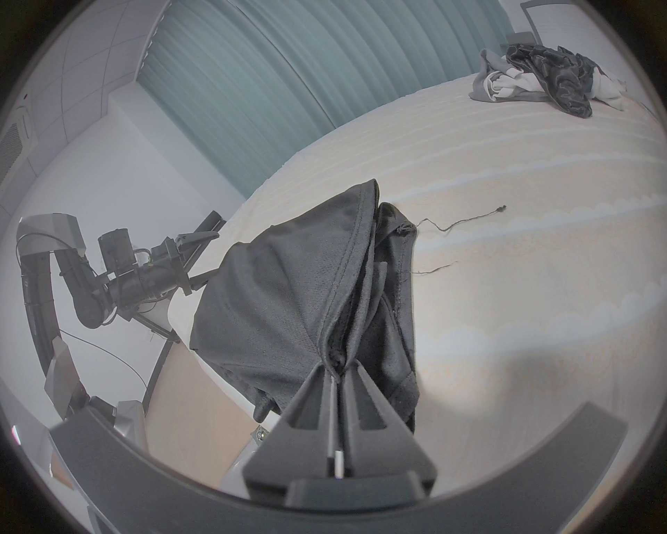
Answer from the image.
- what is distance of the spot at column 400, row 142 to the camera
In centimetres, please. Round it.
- 28 centimeters
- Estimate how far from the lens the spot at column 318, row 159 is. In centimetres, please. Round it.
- 57 centimeters
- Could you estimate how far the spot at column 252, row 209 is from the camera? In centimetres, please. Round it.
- 62 centimeters
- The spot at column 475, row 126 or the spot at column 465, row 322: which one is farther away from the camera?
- the spot at column 475, row 126
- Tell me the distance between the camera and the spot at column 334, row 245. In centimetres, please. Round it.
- 14 centimeters
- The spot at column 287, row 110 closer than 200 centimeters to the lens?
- yes
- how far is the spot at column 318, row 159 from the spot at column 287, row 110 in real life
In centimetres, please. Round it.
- 130 centimeters
